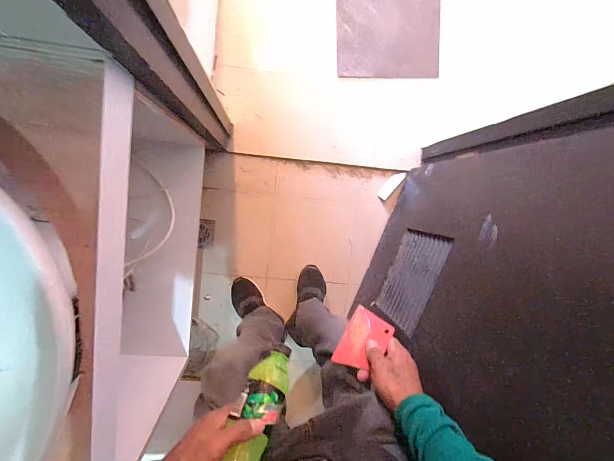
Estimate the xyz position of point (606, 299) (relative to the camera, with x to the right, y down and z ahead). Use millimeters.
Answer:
(364, 84, 384)

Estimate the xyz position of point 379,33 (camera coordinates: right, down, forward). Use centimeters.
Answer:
(24.8, -67.6, 108.5)

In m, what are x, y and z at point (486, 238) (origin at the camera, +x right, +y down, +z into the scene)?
(0.364, 0.015, 0.641)

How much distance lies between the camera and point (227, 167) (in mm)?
1073

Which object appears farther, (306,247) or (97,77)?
(306,247)

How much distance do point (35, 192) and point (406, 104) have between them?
105.2 centimetres

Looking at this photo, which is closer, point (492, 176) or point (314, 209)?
point (492, 176)

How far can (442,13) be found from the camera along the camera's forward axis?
1080 mm

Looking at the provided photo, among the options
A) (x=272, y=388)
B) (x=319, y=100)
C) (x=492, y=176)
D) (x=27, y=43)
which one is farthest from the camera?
(x=319, y=100)

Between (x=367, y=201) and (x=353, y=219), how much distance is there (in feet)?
0.277

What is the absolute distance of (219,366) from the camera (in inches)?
23.73

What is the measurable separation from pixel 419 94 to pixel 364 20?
0.310 meters

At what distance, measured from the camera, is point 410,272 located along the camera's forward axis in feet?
2.962

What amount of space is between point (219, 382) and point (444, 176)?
81.6cm

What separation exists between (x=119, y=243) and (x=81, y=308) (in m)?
0.091

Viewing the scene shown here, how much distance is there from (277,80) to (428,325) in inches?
35.22

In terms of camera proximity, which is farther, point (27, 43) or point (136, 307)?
point (136, 307)

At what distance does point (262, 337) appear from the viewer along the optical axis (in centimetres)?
77.4

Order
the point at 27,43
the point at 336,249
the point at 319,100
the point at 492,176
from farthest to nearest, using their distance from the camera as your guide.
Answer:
the point at 336,249
the point at 319,100
the point at 492,176
the point at 27,43

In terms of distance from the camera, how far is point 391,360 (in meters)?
0.488

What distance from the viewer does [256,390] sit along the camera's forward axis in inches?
18.07

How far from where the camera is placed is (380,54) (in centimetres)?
108.3

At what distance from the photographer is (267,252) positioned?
115.0cm
